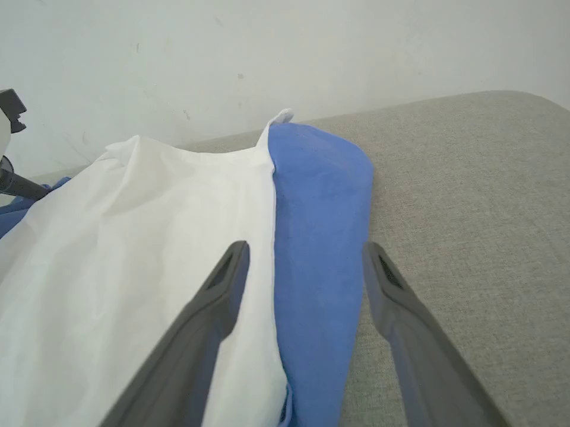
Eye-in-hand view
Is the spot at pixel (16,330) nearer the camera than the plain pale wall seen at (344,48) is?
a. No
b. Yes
b.
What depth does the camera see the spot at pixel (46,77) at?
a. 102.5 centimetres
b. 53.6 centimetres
b.
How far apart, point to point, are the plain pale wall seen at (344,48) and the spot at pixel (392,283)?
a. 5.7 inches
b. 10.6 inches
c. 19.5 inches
c.
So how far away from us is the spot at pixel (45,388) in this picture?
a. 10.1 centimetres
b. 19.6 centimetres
b.
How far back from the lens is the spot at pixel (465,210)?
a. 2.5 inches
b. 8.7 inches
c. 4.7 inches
b.
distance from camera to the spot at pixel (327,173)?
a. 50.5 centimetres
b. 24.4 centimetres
b.
